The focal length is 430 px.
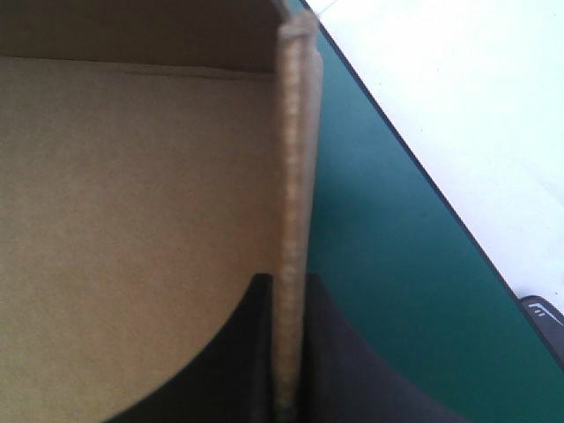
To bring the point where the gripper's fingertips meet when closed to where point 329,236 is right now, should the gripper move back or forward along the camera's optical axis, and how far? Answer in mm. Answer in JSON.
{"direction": "forward", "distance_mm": 104}

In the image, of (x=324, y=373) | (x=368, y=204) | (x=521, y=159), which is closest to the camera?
(x=324, y=373)

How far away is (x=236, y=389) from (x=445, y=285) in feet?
0.610

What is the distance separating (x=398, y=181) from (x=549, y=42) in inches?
6.28

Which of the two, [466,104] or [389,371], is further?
[466,104]

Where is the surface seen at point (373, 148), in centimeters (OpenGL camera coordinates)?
(4.7, 2.2, -22.1)

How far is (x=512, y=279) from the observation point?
11.96 inches

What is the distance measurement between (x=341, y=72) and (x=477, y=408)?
0.624 ft

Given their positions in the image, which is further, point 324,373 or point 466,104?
point 466,104

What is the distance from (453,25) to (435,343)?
19.7cm

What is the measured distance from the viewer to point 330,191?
0.224m

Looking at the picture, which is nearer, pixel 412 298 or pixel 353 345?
pixel 353 345

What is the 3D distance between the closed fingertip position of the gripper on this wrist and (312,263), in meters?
0.108

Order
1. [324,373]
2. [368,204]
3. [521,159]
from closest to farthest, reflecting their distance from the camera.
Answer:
[324,373]
[368,204]
[521,159]

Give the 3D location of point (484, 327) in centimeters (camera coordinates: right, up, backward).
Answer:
(10.6, -7.1, -22.9)

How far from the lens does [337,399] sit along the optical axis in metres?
0.065

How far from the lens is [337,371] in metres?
0.074

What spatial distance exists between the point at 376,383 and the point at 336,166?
159 mm

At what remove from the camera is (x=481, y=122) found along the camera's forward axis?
29.2 centimetres

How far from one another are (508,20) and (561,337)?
0.207 m

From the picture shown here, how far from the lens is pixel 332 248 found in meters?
0.227

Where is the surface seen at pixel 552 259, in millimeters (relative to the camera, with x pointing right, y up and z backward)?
(187, -47, -303)

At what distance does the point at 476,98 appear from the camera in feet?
0.953

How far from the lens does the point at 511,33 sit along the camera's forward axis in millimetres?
285

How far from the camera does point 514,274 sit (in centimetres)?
30.3

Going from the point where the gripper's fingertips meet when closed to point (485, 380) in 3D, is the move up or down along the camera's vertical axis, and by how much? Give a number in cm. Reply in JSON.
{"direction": "down", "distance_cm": 6.8}

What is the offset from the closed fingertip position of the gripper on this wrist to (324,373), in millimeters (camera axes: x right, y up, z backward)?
(6, 2, 49)
